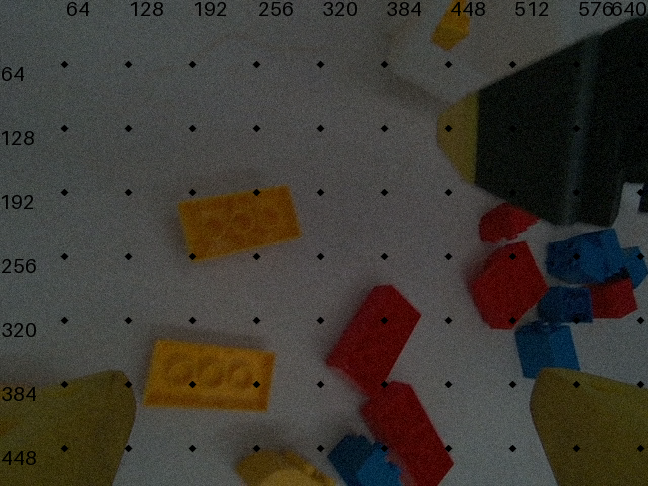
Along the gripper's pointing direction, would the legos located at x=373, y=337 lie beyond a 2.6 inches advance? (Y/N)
Y
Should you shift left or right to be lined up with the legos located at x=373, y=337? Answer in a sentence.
Measured against the claw, the legos located at x=373, y=337 lies right.
